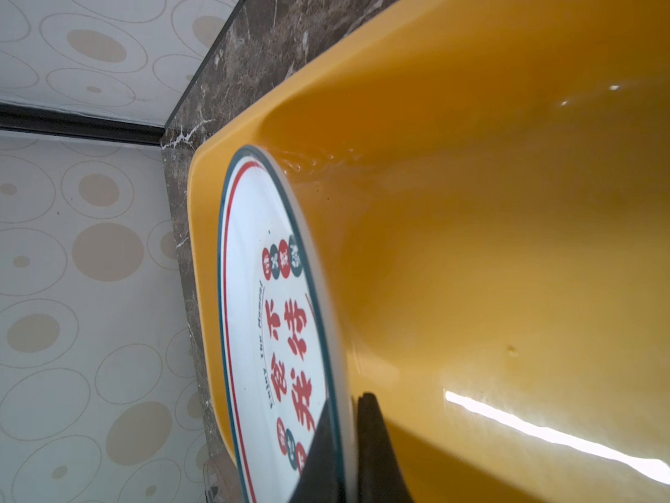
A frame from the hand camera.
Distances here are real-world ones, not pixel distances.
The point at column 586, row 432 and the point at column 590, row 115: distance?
123 millimeters

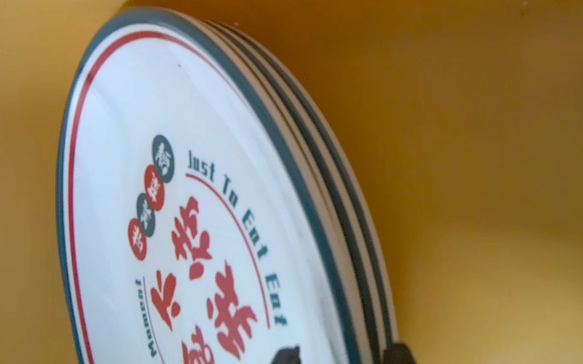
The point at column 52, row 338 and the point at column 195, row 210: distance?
152 millimeters

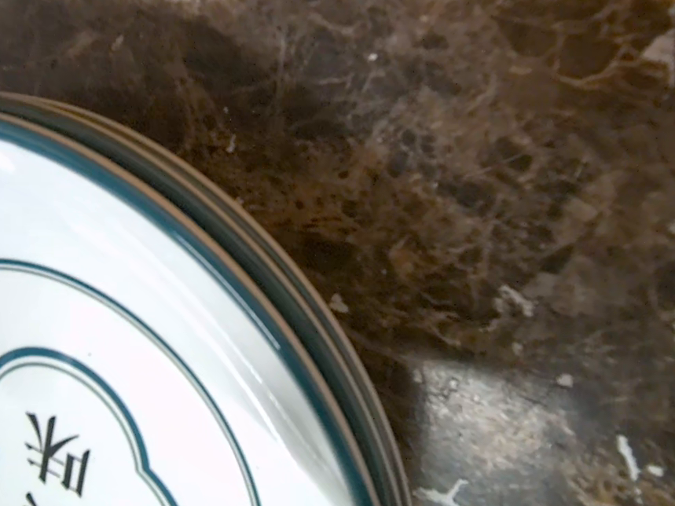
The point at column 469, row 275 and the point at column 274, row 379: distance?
49 millimeters

